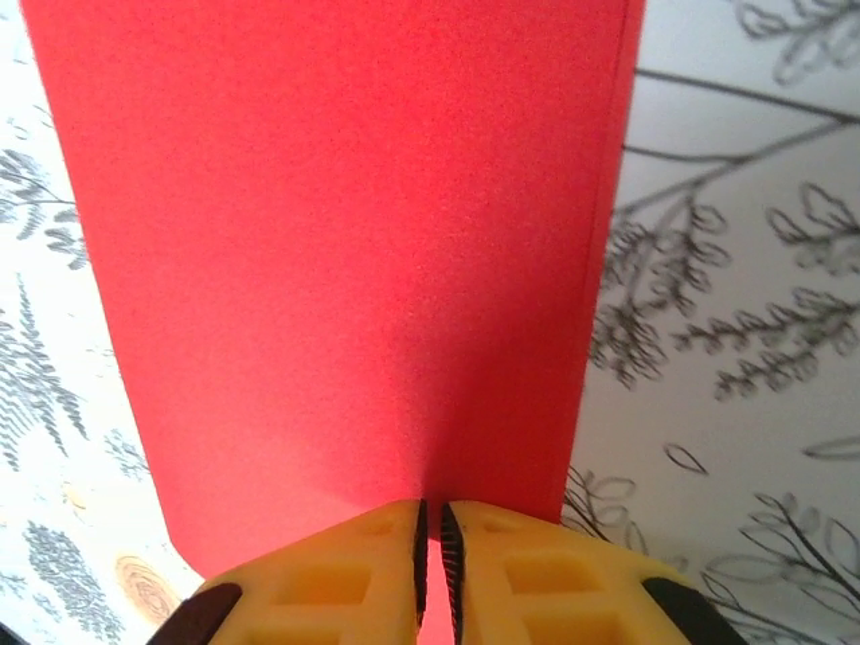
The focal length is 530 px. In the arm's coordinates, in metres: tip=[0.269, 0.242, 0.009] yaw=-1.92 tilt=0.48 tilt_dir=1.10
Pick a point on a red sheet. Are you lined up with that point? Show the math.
Red sheet: at (350, 242)
Where the gripper would land: (440, 522)
Error right in the picture ~ -0.013 m
Error up in the picture ~ 0.050 m
Picture right, in the arm's axes = (cos(yaw), sin(yaw)) = (cos(-1.92), sin(-1.92)) = (-0.342, -0.940)
Picture up, in the arm's axes = (-sin(yaw), cos(yaw)) = (0.940, -0.342)
Move = error right * picture right + error up * picture up = -0.013 * (-0.342, -0.940) + 0.050 * (0.940, -0.342) = (0.051, -0.005) m
New position = tip + move = (0.269, 0.242) + (0.051, -0.005) = (0.320, 0.237) m
Length of the move = sqrt(0.051**2 + (-0.005)**2) = 0.051 m
Lined up (within 0.02 m)? 0.051 >= 0.02, so no
